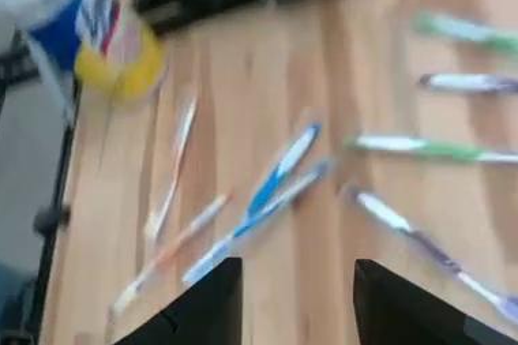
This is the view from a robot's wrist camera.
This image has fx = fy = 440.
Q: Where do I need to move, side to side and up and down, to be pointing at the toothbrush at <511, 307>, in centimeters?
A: 18.7 cm to the right, 14.2 cm down
